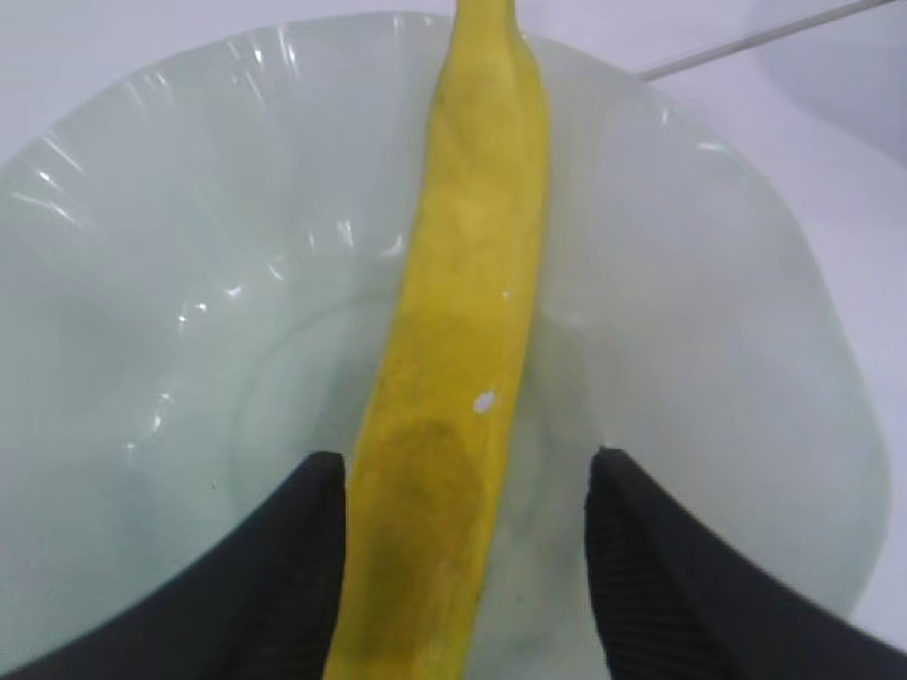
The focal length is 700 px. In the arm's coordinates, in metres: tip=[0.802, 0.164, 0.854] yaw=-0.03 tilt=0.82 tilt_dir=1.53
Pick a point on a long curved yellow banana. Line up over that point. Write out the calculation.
Long curved yellow banana: at (459, 327)
Where the gripper would land: (463, 531)
Offset right in the image: about 0.000 m
Offset up in the image: about 0.049 m
Image right, in the arm's axes = (cos(yaw), sin(yaw)) = (cos(-0.03), sin(-0.03)) = (1.000, -0.030)
Image up, in the arm's axes = (-sin(yaw), cos(yaw)) = (0.030, 1.000)
Move = offset right * image right + offset up * image up = 0.000 * (1.000, -0.030) + 0.049 * (0.030, 1.000) = (0.001, 0.049) m
New position = tip + move = (0.802, 0.164) + (0.001, 0.049) = (0.803, 0.213) m
Distance to move = sqrt(0.001^2 + 0.049^2) = 0.049 m
Already lined up (within 0.02 m)? 0.049 >= 0.02, so no
